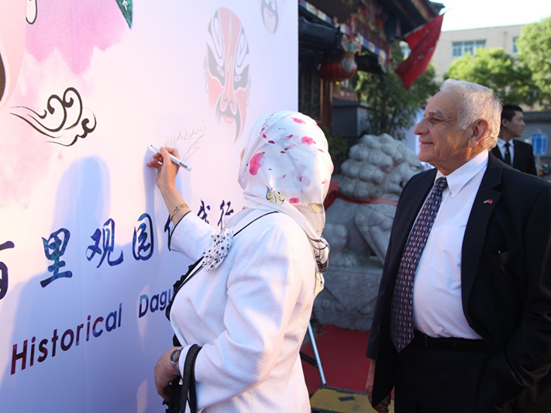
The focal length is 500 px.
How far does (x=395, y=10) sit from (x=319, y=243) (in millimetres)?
10087

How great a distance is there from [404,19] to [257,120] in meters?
10.6

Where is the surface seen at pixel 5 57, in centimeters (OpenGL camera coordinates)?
(-61, 33, -111)

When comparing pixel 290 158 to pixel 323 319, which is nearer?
pixel 290 158

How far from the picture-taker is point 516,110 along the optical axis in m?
4.23

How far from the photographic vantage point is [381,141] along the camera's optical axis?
4.16 metres

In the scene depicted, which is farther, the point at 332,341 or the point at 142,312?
the point at 332,341

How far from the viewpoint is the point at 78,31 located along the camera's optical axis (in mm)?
1303

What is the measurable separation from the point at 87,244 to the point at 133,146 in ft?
1.12

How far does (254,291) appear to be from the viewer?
3.62 feet

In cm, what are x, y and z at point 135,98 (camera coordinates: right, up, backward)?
(-43, 33, -150)

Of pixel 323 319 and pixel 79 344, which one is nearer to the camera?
pixel 79 344

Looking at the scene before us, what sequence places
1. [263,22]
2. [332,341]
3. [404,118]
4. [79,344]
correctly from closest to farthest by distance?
[79,344], [263,22], [332,341], [404,118]

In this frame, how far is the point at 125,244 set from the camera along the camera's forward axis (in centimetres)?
150

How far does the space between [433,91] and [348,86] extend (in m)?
6.97

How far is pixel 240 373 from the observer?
111cm

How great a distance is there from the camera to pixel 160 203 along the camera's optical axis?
1658mm

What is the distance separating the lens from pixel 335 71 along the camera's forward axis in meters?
8.02

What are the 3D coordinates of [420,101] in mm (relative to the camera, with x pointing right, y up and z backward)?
(4521, 3264, -15510)

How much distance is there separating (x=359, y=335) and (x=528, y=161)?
2.13 m

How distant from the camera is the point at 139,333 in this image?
160 cm

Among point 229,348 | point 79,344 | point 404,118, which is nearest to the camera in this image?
point 229,348

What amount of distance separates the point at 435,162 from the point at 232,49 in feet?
3.06
